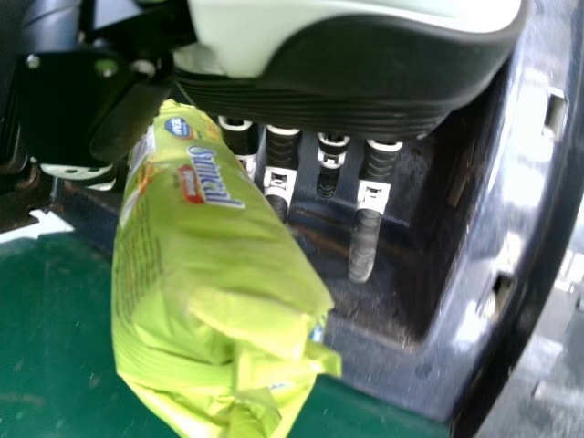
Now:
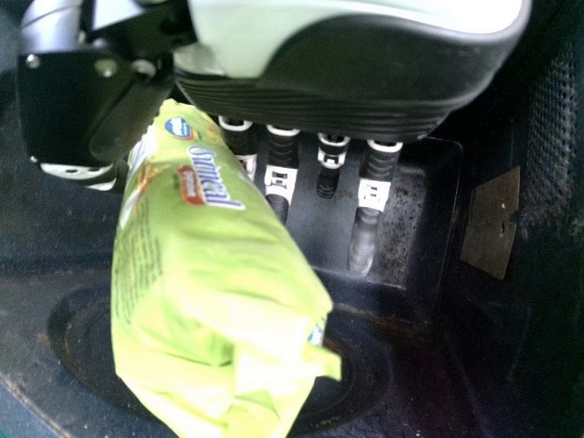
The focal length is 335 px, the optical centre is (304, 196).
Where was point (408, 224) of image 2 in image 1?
[417, 176]
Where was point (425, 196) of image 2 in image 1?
[433, 156]
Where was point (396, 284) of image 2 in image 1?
[403, 221]
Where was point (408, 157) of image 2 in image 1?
hidden
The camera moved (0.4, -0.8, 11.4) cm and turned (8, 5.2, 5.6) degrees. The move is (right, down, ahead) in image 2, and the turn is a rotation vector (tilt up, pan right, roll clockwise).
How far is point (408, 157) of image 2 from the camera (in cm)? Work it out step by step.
Same point in image 1: hidden, so can't triangulate
Estimated depth: about 35.3 cm
